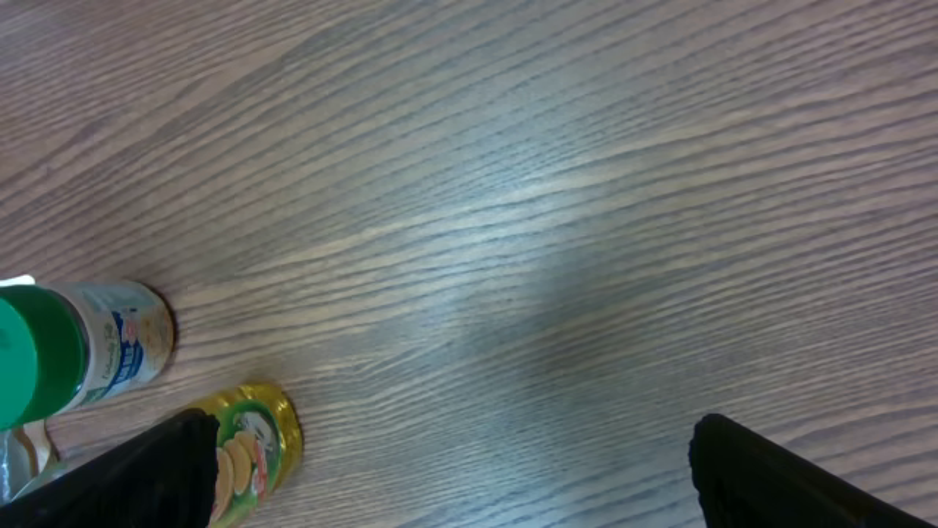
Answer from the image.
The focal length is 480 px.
what sideways move puts the gripper in line with the bottle located at column 85, row 332?
A: 18.5cm to the right
B: 18.5cm to the left
B: 18.5cm to the left
